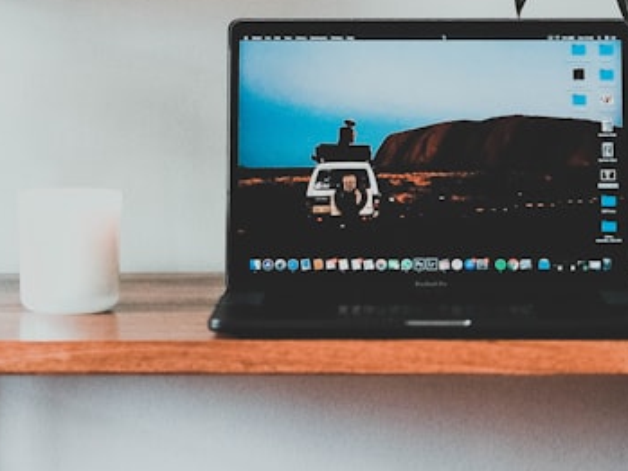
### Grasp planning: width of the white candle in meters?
0.08 m.

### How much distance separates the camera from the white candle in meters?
1.81 m.

